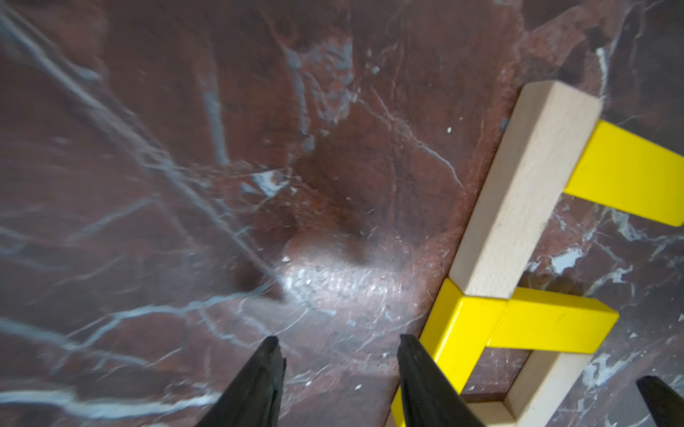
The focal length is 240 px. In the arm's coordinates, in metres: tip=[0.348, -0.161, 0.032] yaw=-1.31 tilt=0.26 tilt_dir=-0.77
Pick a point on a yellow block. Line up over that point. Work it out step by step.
Yellow block: pixel (613, 165)
Going straight down, the gripper lands at: (329, 304)
Error right in the image ≈ 0.125 m
Error up in the image ≈ 0.063 m
Image right, in the arm's axes = (cos(yaw), sin(yaw)) = (cos(-1.31), sin(-1.31)) = (0.258, -0.966)
Image up, in the arm's axes = (-sin(yaw), cos(yaw)) = (0.966, 0.258)
Move = error right * image right + error up * image up = 0.125 * (0.258, -0.966) + 0.063 * (0.966, 0.258) = (0.093, -0.104) m
New position = tip + move = (0.348, -0.161) + (0.093, -0.104) = (0.441, -0.265) m
Distance to move = sqrt(0.093^2 + (-0.104)^2) = 0.140 m
Lined up before the move (within 0.02 m)? 0.140 >= 0.02, so no
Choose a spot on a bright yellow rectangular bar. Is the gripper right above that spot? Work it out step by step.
Bright yellow rectangular bar: pixel (464, 317)
Going straight down, the gripper lands at: (329, 304)
Error right in the image ≈ 0.065 m
Error up in the image ≈ -0.006 m
Image right, in the arm's axes = (cos(yaw), sin(yaw)) = (cos(-1.31), sin(-1.31)) = (0.258, -0.966)
Image up, in the arm's axes = (-sin(yaw), cos(yaw)) = (0.966, 0.258)
Move = error right * image right + error up * image up = 0.065 * (0.258, -0.966) + (-0.006) * (0.966, 0.258) = (0.011, -0.064) m
New position = tip + move = (0.348, -0.161) + (0.011, -0.064) = (0.359, -0.225) m
Distance to move = sqrt(0.011^2 + (-0.064)^2) = 0.065 m
Lined up (within 0.02 m)? 0.065 >= 0.02, so no
